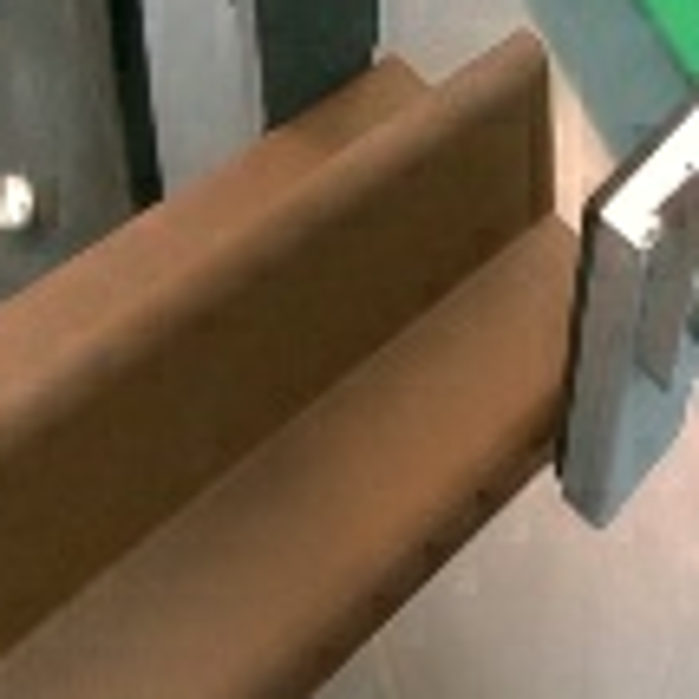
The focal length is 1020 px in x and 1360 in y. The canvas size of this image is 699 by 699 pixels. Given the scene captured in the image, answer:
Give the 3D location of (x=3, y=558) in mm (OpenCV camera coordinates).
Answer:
(-40, 18, 120)

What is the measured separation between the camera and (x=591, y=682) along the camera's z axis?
0.190 meters

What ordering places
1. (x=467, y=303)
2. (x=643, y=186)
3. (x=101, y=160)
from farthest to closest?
(x=101, y=160), (x=467, y=303), (x=643, y=186)

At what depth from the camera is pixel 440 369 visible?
0.150m

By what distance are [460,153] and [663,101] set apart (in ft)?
0.510

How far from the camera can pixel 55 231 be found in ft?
0.791

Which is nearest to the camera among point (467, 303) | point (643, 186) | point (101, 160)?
point (643, 186)

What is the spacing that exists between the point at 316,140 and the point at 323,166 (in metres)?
0.012

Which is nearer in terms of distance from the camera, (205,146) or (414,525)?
(414,525)

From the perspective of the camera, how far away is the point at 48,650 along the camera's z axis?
123mm

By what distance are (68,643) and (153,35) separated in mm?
193

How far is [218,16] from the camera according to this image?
0.978 feet

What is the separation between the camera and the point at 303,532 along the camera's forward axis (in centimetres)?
13.3

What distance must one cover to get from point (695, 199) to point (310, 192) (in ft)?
0.169

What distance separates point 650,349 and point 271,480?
0.051 m

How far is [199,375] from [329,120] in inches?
1.67

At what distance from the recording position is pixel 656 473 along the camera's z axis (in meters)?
0.217

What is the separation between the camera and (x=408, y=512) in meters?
0.134

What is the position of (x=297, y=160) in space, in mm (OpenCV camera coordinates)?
(-7, -20, 149)

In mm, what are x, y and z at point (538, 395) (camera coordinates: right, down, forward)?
(27, 5, 146)

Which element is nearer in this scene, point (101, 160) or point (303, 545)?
point (303, 545)

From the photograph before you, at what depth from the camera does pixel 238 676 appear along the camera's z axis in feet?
0.396

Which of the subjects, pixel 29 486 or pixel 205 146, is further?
pixel 205 146
